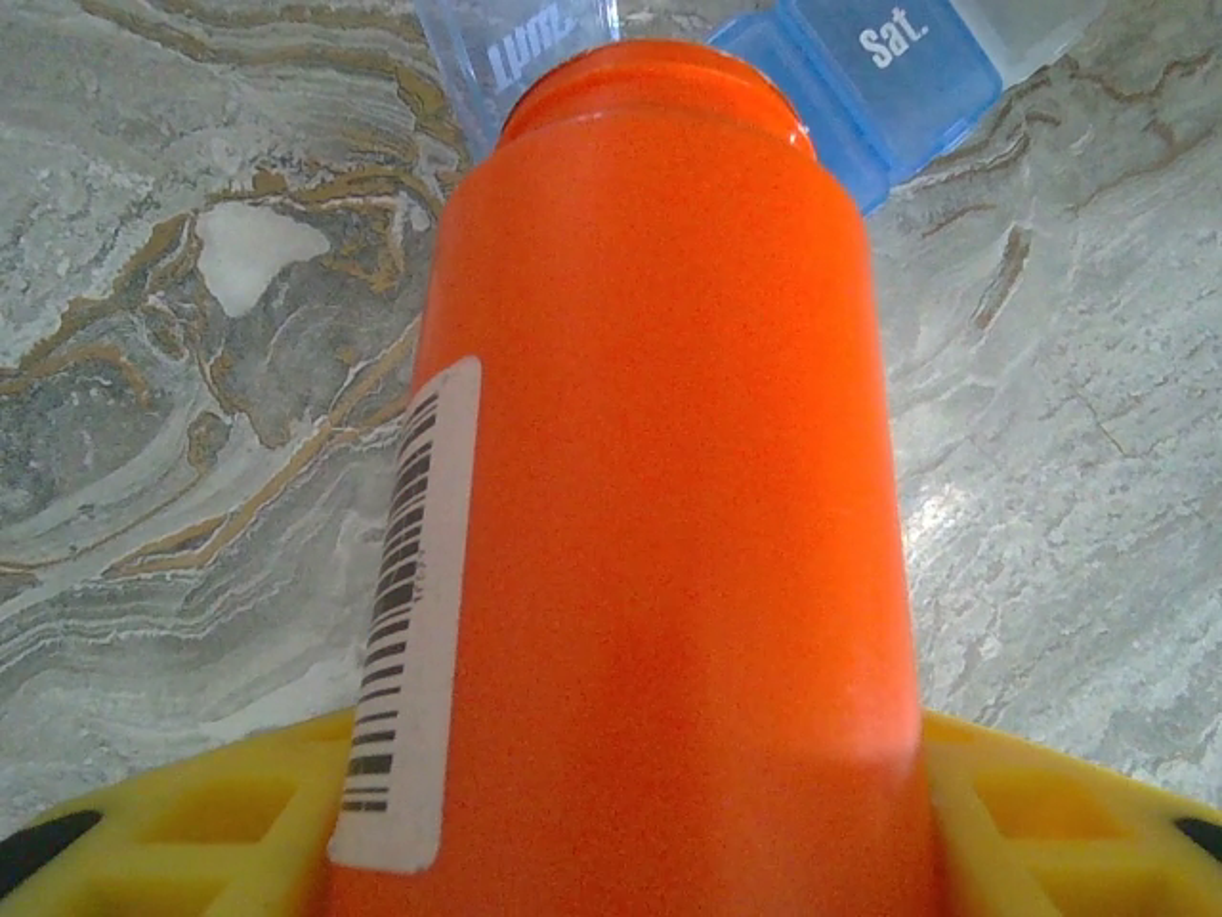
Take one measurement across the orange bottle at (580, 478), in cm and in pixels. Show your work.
Real size ≈ 4.8 cm
Endpoints: (394, 478), (892, 478)
Size in pixels = 892 - 394 = 498 px
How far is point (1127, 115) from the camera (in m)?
0.164
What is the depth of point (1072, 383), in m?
0.162
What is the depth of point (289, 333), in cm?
13.2
